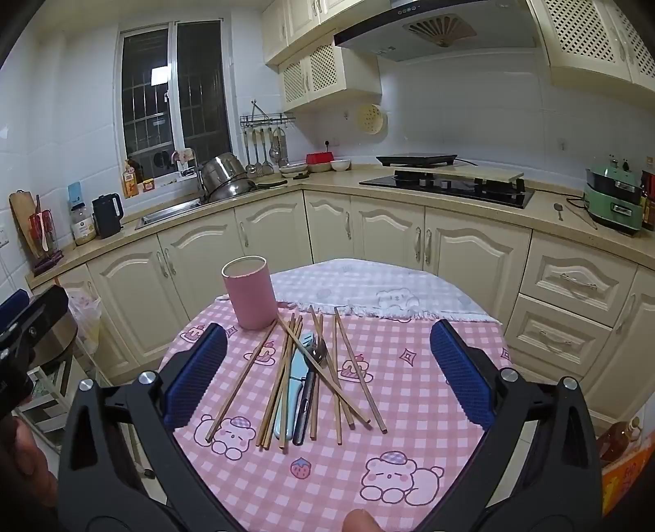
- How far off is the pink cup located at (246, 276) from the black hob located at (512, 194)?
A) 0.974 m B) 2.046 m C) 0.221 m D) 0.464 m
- A)
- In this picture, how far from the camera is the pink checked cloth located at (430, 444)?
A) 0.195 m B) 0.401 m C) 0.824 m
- A)
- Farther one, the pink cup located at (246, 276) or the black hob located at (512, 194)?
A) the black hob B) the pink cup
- A)
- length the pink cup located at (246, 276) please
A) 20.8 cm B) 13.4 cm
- B)
